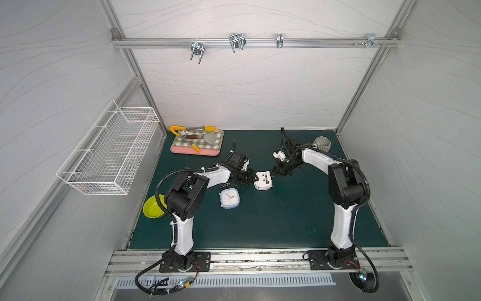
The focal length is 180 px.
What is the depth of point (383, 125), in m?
0.890
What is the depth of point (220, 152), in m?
1.116
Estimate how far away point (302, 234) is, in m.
0.823
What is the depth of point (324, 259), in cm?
74.3
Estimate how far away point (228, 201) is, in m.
0.888
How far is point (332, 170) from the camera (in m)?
0.558
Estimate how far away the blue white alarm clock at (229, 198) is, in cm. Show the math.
Edge pixels: (229, 188), (229, 209)
Real size ≈ 10.2 cm
Size in the image = 209 − 188 = 21 px
Depth = focal length × real size ÷ size in the image = 180 × 10.2 ÷ 21 = 87.4 cm
